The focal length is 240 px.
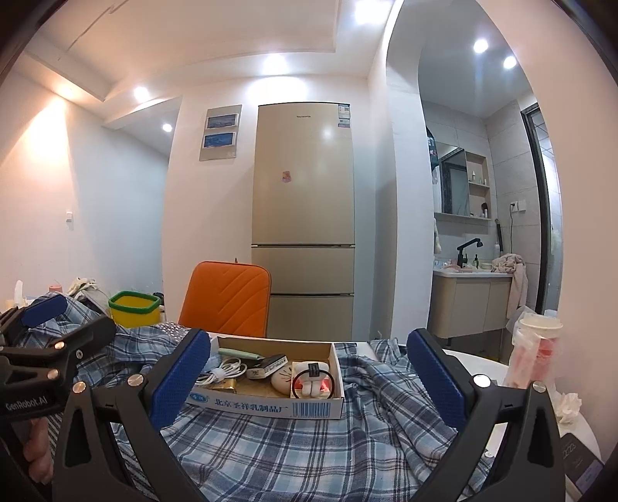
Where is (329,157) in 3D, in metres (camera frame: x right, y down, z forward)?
(0.109, -0.534, 1.147)

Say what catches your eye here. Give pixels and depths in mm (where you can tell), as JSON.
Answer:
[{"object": "fridge", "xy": [305, 216], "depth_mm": 1165}, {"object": "yellow bin", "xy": [135, 307]}, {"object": "cardboard box", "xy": [270, 402], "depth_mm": 266}, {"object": "orange chair", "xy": [228, 297], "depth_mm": 667}, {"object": "table", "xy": [475, 361], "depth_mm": 387}, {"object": "blue plaid cloth", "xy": [294, 448], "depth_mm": 214}]

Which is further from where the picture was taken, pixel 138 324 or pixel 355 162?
pixel 355 162

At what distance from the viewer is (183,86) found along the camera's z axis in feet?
5.14

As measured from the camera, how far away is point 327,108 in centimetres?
112.6

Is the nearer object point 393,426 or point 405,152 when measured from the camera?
point 393,426

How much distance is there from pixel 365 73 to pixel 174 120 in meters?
2.07

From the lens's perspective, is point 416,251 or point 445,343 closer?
point 416,251

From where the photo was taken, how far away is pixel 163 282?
1.72 m

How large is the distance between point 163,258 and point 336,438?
1.94 meters

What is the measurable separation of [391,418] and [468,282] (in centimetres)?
131.7

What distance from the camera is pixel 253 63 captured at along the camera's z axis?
4.685 feet

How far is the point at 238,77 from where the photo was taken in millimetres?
1576

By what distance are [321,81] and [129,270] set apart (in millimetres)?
3178

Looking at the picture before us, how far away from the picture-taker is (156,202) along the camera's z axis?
2.95 metres

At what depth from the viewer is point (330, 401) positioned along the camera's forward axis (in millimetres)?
265

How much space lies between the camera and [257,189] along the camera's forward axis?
1161mm

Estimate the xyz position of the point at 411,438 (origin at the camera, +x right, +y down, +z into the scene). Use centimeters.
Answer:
(12.0, 20.8, 20.0)
